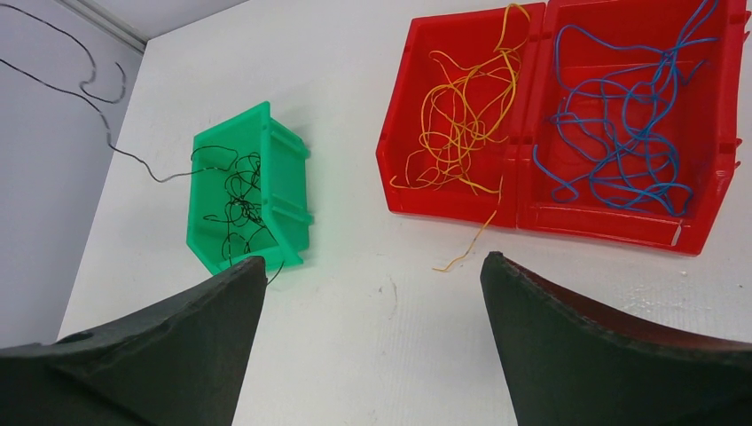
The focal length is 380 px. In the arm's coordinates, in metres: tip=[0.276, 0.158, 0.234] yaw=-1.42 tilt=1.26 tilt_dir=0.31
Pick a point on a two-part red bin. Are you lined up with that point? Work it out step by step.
Two-part red bin: pixel (628, 21)
Spot straight below the gripper: (493, 310)
Gap right in the picture ≈ 0.136 m
Gap up in the picture ≈ 0.205 m
Picture right, in the arm's axes = (cos(yaw), sin(yaw)) = (cos(-1.42), sin(-1.42)) = (0.150, -0.989)
Picture up, in the arm's axes = (-sin(yaw), cos(yaw)) = (0.989, 0.150)
Move = gap right * picture right + gap up * picture up = 0.136 * (0.150, -0.989) + 0.205 * (0.989, 0.150) = (0.223, -0.104) m
New position = tip + move = (0.276, 0.158) + (0.223, -0.104) = (0.499, 0.054) m
Length of the move = sqrt(0.223^2 + (-0.104)^2) = 0.246 m
Lined up (within 0.02 m)? 0.246 >= 0.02, so no
